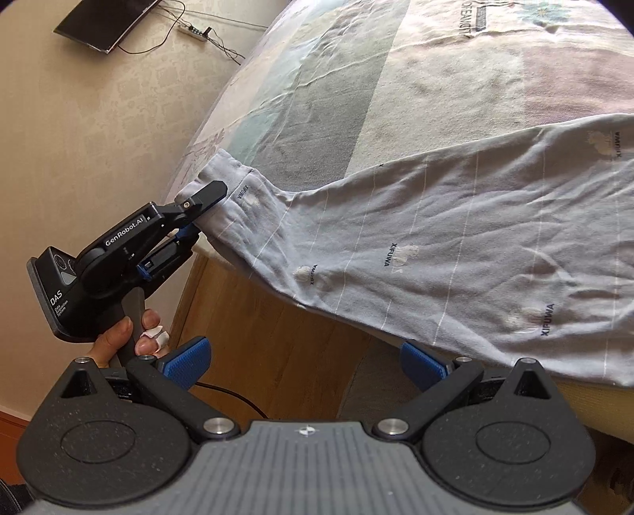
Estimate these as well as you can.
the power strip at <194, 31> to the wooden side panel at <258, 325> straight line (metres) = 1.737
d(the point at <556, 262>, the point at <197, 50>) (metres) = 1.961
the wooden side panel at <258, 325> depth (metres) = 1.174
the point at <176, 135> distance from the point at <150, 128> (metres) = 0.159
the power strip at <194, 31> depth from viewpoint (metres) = 1.236
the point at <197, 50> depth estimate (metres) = 1.317
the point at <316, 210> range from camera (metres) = 0.293
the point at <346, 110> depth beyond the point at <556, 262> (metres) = 0.194
